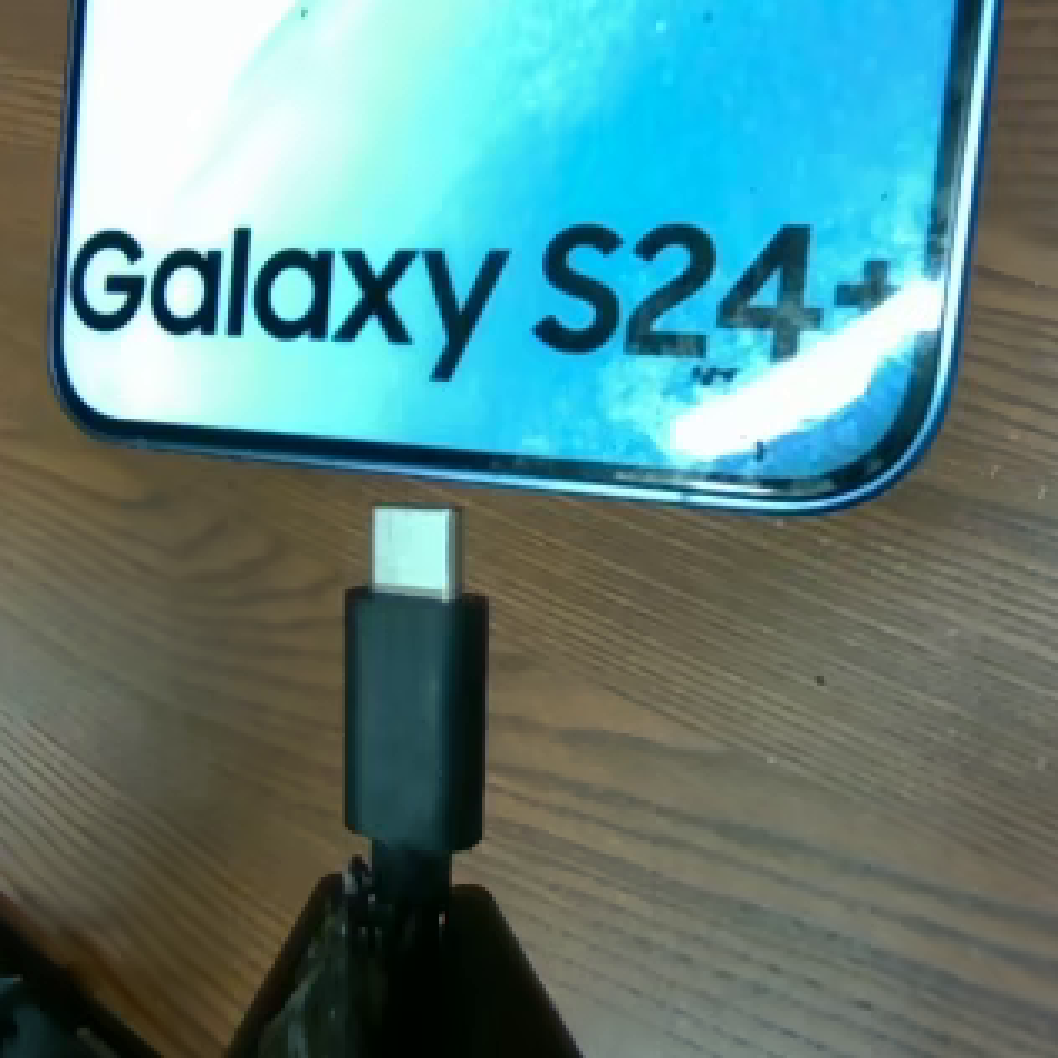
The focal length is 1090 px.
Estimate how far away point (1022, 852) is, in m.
0.279
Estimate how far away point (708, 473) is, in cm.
7.6
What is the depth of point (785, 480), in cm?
7.4
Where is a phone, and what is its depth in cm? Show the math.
Location: (520, 195)
Edges: (58, 225), (972, 225)
Span in pixels = 972 - 58 = 914 px
Actual span ≈ 7.2 cm
Depth = focal length · actual span / span in pixels = 1090 · 7.2 / 914 = 8.6 cm
